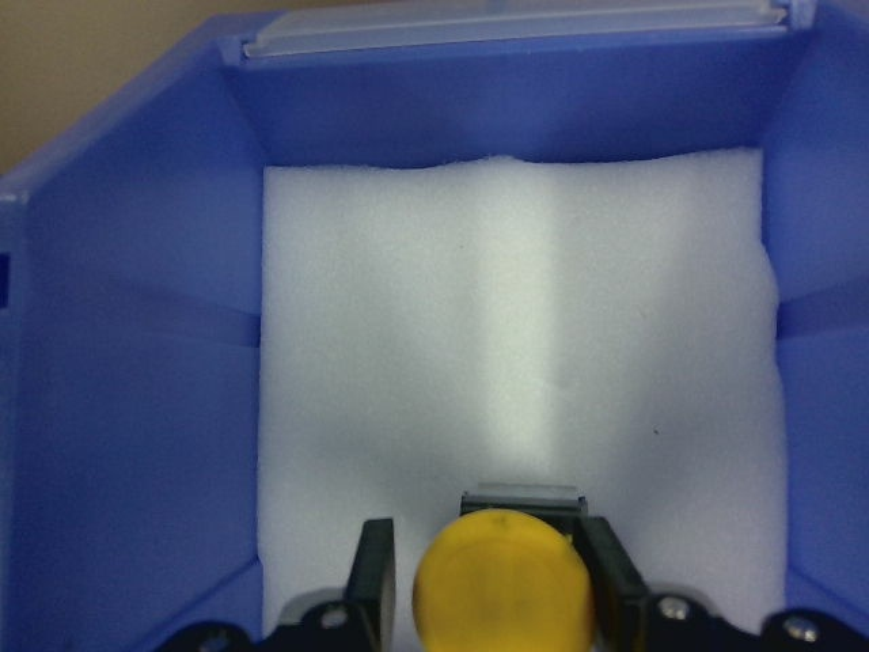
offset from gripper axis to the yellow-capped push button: 0.4 cm right / 0.2 cm down.
